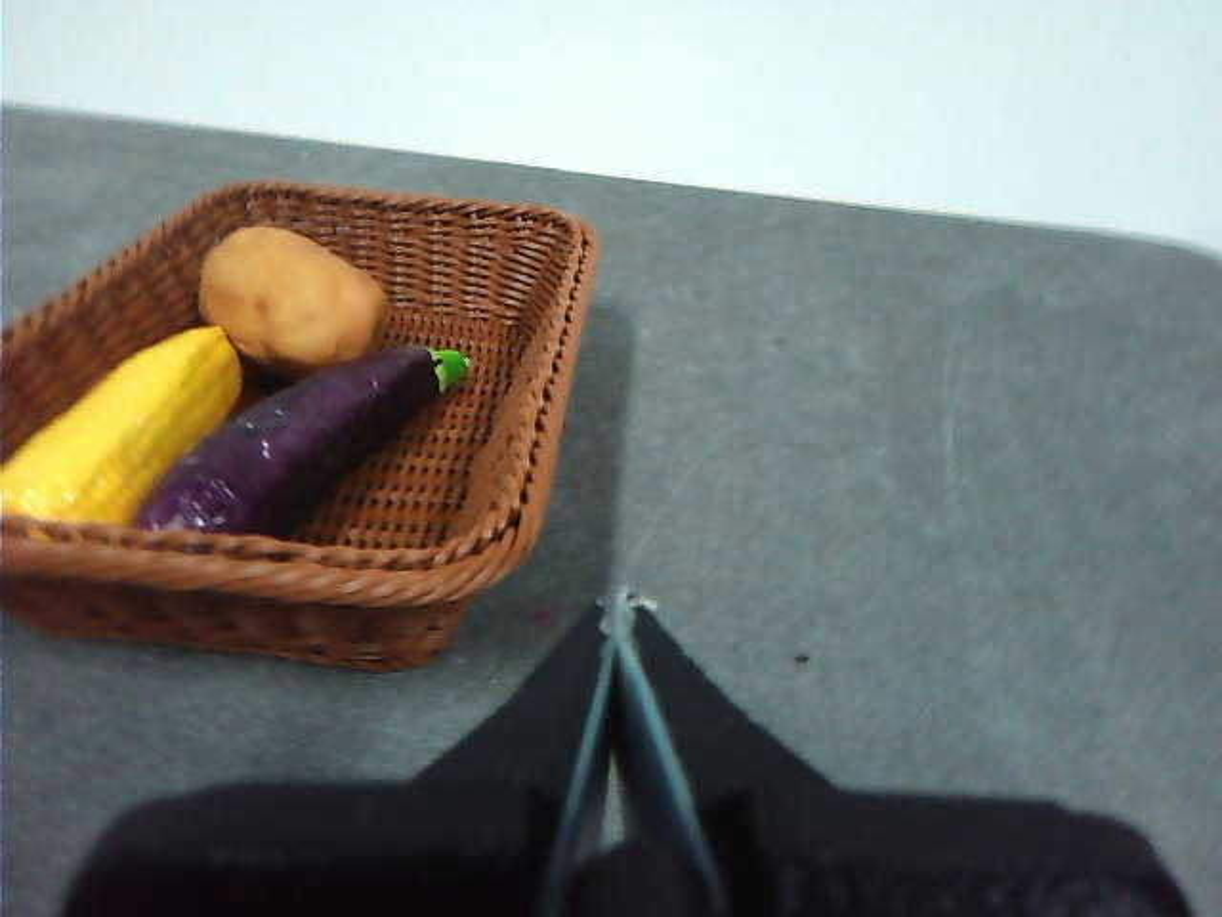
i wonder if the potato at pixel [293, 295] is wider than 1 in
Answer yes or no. Yes.
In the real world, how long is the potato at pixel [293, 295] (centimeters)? Looks like 8.0 cm.
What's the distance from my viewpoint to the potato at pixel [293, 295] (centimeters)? It's about 33.7 cm away.
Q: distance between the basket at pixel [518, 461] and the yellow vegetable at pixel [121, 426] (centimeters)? Around 12.8 cm.
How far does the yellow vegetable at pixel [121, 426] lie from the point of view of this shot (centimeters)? About 27.2 cm from the camera.
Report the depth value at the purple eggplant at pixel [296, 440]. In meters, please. I'd say 0.283 m.
